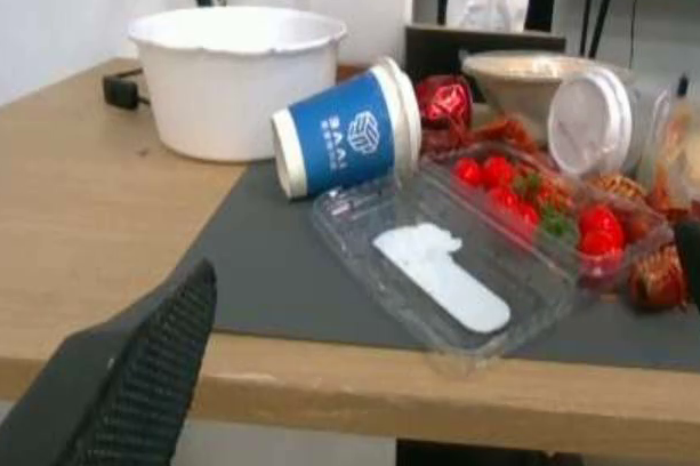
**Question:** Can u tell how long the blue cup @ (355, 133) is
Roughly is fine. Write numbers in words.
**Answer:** five inches

